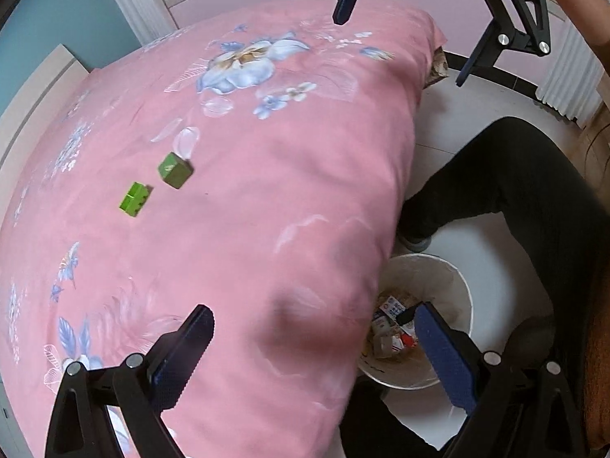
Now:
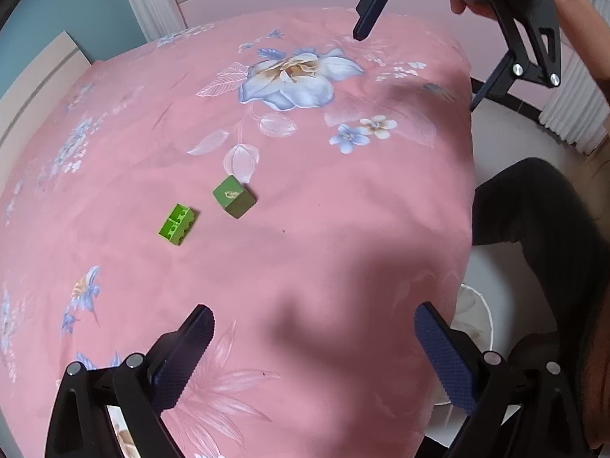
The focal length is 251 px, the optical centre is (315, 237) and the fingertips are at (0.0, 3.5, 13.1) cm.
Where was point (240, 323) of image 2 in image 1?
[163, 274]
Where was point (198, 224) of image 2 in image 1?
[150, 198]
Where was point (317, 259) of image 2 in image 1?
[225, 214]
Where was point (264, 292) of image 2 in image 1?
[185, 248]
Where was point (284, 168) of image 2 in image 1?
[216, 141]
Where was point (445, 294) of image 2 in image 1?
[348, 243]
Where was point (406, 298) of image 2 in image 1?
[291, 243]
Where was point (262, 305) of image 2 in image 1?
[182, 258]
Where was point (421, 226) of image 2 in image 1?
[325, 175]
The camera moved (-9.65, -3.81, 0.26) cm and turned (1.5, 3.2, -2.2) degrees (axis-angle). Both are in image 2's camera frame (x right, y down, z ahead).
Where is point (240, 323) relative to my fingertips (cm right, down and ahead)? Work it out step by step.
Same point in image 1: (163, 274)
Lens distortion: too large to triangulate
Depth by eye ≈ 20.1 cm
Right of the camera ≈ -6.5 cm
Down from the camera ≈ 7.4 cm
Offset = (right, down, depth) − fingertips = (-6.5, 7.4, 20.1) − (0.0, 3.5, 13.1) = (-6.5, 3.9, 7.0) cm
Between the fingers? no
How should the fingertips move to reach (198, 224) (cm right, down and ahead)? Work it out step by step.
Same point in image 1: (150, 198)
Lens distortion: too large to triangulate
Depth by eye ≈ 25.9 cm
Right of the camera ≈ -13.1 cm
Down from the camera ≈ -1.4 cm
Offset = (right, down, depth) − fingertips = (-13.1, -1.4, 25.9) − (0.0, 3.5, 13.1) = (-13.1, -4.9, 12.8) cm
Between the fingers? no
